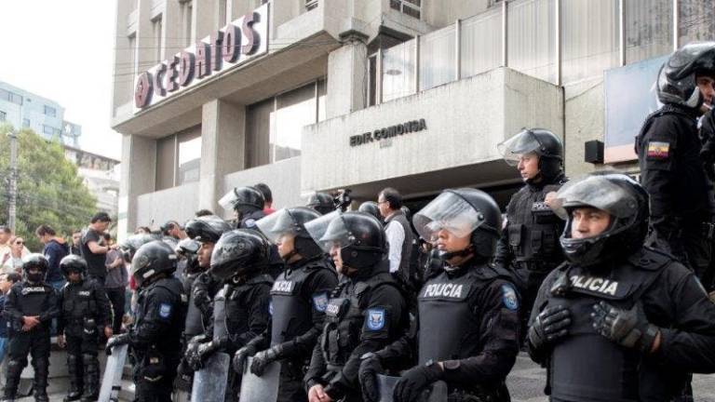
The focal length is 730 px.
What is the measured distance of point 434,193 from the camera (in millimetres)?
15758

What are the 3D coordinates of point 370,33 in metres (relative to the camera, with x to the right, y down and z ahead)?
(0.28, -3.70, 16.06)

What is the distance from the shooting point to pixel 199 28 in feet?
71.4

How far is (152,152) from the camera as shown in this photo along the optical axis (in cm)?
2622

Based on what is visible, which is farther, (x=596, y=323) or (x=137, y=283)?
(x=137, y=283)

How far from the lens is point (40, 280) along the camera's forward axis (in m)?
9.35

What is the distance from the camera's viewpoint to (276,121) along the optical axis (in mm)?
20312

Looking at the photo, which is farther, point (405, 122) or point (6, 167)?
point (6, 167)

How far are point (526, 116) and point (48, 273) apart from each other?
780cm

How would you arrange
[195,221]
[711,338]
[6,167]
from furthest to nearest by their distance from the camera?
[6,167]
[195,221]
[711,338]

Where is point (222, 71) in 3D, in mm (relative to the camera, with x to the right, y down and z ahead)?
(-3511, -3367, 18922)

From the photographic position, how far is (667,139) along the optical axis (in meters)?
4.20

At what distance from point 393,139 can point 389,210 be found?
661 centimetres

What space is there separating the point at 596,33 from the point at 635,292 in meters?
10.5

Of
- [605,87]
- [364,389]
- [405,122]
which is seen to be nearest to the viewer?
[364,389]

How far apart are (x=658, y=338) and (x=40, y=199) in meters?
47.5

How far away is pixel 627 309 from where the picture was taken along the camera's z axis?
2689 millimetres

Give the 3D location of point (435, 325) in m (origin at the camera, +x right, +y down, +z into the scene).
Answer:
(0.39, 0.62, 3.64)

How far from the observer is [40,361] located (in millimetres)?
9195

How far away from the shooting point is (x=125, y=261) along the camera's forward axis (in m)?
10.4

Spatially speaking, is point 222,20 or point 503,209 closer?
point 503,209

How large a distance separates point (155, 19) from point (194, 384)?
70.9 ft

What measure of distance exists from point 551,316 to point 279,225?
3080 millimetres
